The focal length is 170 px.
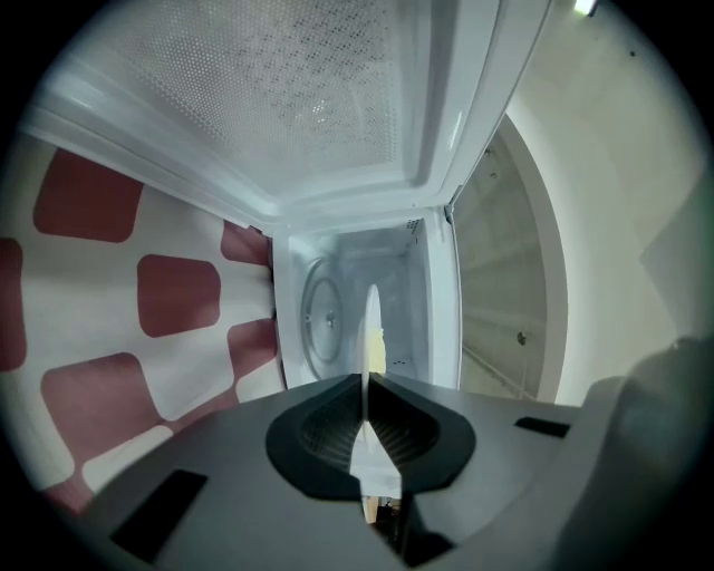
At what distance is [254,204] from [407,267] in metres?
0.348

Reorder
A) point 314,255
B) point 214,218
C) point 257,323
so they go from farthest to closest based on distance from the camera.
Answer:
1. point 314,255
2. point 257,323
3. point 214,218

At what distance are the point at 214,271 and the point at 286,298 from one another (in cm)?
9.3

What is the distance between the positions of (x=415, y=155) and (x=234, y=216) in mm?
181

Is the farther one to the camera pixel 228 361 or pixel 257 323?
pixel 257 323

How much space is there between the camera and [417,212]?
177mm

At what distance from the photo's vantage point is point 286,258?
8.38 inches

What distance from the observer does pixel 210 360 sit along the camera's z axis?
0.128 metres

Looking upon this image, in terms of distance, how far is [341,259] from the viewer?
0.420 meters

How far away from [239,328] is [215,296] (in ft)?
0.159

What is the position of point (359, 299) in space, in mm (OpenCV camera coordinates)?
(3, 29, 451)

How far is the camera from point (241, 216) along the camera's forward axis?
0.501ft

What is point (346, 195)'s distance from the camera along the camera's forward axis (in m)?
0.148

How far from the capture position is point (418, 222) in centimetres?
19.5

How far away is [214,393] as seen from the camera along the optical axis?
0.401 feet

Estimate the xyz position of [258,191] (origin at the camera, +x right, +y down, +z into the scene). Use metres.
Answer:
(-0.095, -0.092, 0.132)

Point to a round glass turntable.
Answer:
(325, 317)

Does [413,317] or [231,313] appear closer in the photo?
[231,313]
